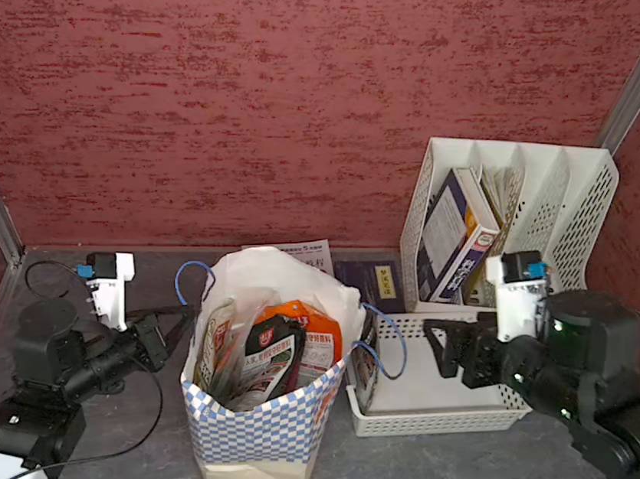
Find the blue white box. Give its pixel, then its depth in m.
(461, 226), 0.986 m
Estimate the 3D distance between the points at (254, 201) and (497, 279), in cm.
67.0
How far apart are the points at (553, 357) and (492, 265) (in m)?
0.131
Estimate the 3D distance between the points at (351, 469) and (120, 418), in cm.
40.6
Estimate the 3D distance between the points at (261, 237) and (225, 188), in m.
0.165
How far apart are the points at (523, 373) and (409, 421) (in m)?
0.394
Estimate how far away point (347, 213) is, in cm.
119.8
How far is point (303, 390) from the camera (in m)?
0.704
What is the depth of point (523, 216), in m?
1.164
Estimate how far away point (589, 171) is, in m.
1.057
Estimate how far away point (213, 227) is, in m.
1.227
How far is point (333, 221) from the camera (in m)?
1.210
